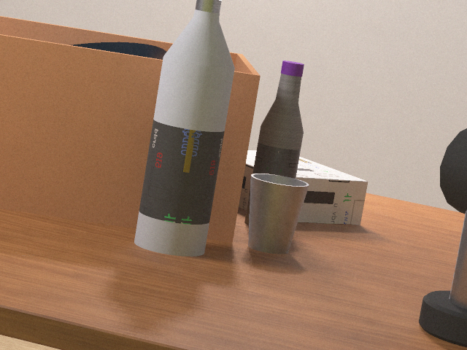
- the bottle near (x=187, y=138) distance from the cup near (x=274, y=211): 0.18 m.
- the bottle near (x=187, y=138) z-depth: 1.92 m.
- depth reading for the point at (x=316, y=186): 2.31 m.
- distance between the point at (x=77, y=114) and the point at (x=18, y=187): 0.12 m.
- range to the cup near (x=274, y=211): 2.04 m.
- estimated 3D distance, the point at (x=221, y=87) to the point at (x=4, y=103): 0.29 m.
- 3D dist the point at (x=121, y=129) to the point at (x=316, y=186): 0.38 m.
